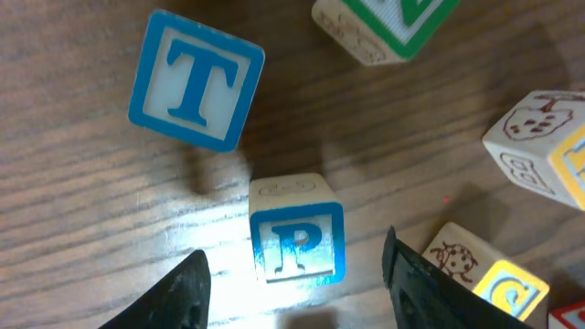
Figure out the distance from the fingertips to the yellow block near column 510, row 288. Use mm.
86 mm
